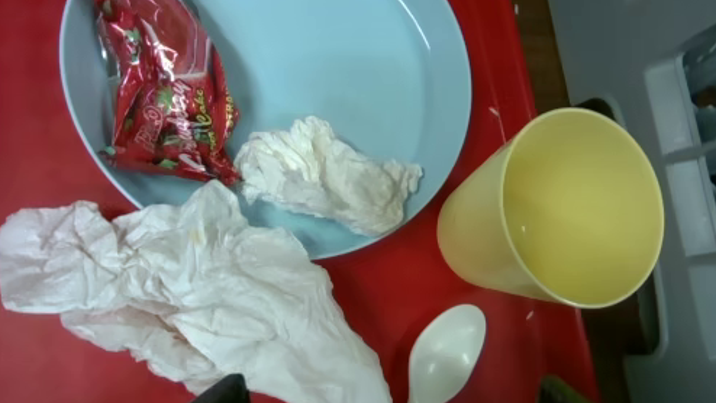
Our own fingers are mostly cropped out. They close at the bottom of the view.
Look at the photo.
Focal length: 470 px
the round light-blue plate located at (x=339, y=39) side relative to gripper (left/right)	left
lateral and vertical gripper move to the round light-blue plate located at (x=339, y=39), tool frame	left: 3 cm, up: 5 cm
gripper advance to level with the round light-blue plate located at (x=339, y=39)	19 cm
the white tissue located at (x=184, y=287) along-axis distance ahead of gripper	8 cm
